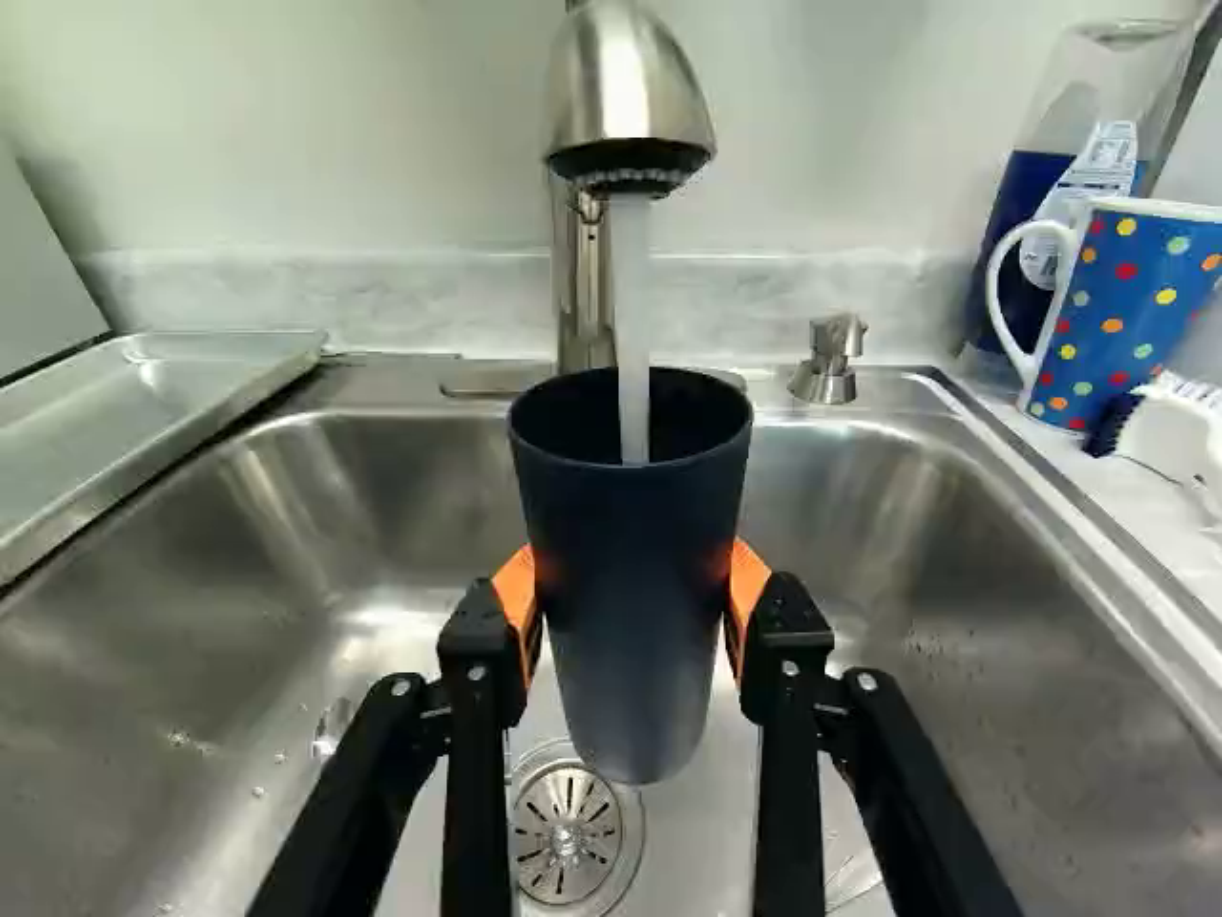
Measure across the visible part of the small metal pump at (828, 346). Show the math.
Physical span ≈ 6.7 cm
Endpoints: (820, 404), (833, 315)
Span in the image = √((833 − 820)² + (404 − 315)²) = 90 px
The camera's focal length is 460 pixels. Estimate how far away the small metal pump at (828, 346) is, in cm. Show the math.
Depth = focal length × physical span ÷ span in the image = 460 × 6.7 ÷ 90 = 34.2 cm
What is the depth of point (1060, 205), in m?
0.307
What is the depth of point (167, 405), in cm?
37.9
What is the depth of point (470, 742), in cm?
10.6
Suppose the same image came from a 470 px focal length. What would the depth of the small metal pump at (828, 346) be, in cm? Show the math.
Depth = focal length × physical span ÷ span in the image = 470 × 6.7 ÷ 90 = 35.0 cm
